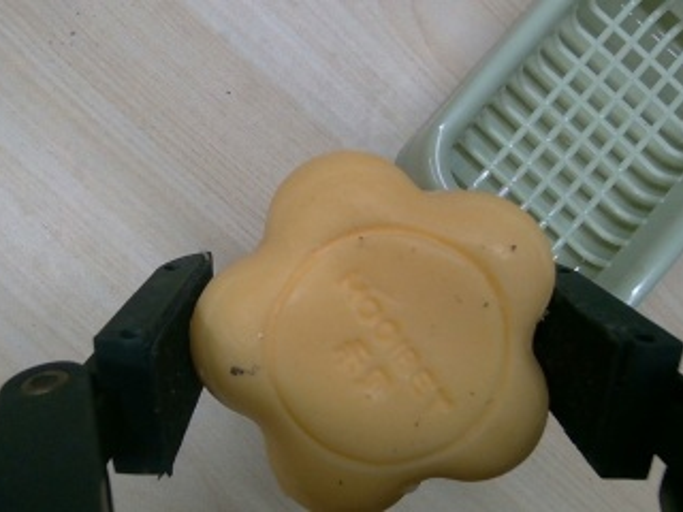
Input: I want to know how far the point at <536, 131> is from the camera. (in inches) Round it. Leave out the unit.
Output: 7
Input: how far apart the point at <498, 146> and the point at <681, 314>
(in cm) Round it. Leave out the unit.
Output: 10
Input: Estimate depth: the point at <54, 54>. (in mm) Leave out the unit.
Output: 157
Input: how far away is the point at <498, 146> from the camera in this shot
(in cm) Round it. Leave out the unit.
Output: 17
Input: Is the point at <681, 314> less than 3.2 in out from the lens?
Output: no
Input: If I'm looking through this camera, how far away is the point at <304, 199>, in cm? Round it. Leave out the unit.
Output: 7
